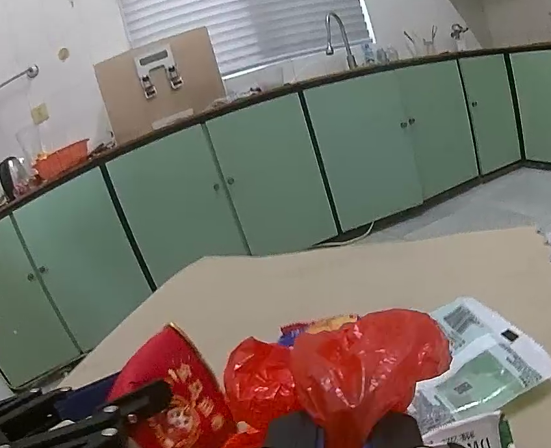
> What's the camera's distance to the spot at column 236, row 198 in meters? Digits only.
1.71
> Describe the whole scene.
A tan table in the foreground holds a crumpled red plastic bag, a red item with gold markings and a packet with green and white printing. Behind it, a long row of green cabinets runs along the wall under a dark-edged counter. A curved tap, a window with blinds and an orange basket can be seen at counter level.
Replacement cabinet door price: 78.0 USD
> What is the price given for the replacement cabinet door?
The replacement cabinet door is priced at 78.0 USD.
> What's the distance to the spot at column 299, row 67 from the camera position in meters? Digits only.
1.92
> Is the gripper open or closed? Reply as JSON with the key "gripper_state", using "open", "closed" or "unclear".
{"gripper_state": "unclear"}
> Depth of the spot at column 228, row 15 from the viewer in meters? Digits only.
2.07
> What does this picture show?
It shows a tabletop with a red plastic bag and some packaged items, in a room lined with green cabinets.
> I want to know how far the crumpled red plastic bag at pixel column 354, row 363 is from the camera. I need it in meters. Digits only.
0.10
